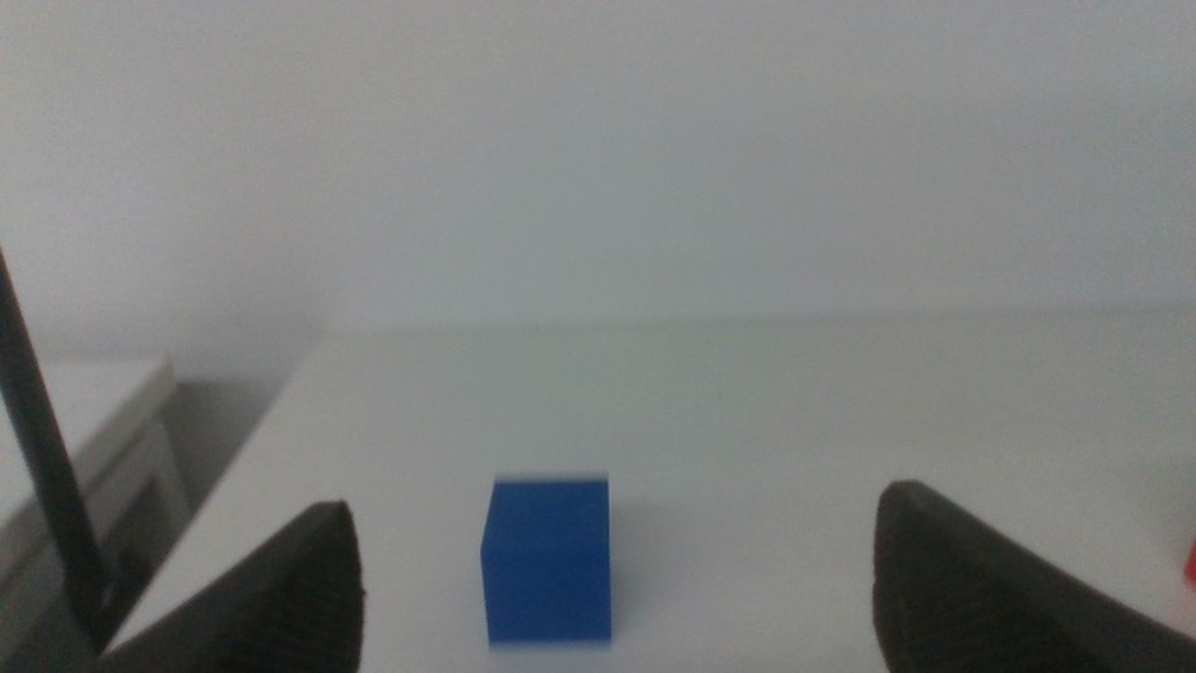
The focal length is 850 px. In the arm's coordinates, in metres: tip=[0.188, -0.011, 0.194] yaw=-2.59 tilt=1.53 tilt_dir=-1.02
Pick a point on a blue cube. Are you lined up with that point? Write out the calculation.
Blue cube: at (548, 559)
Spot straight below the gripper: below the image
Offset right in the image ≈ -0.024 m
Offset up in the image ≈ 0.164 m
Image right, in the arm's axes = (cos(yaw), sin(yaw)) = (cos(-2.59), sin(-2.59)) = (-0.852, -0.524)
Image up, in the arm's axes = (-sin(yaw), cos(yaw)) = (0.524, -0.852)
Move = offset right × image right + offset up × image up = -0.024 × (-0.852, -0.524) + 0.164 × (0.524, -0.852) = (0.106, -0.127) m
Goal = tip + move = (0.188, -0.011) + (0.106, -0.127) = (0.294, -0.138) m
Length of the move = √(0.106² + (-0.127)²) = 0.165 m
Lined up (within 0.02 m)? 0.165 ≥ 0.02, so no
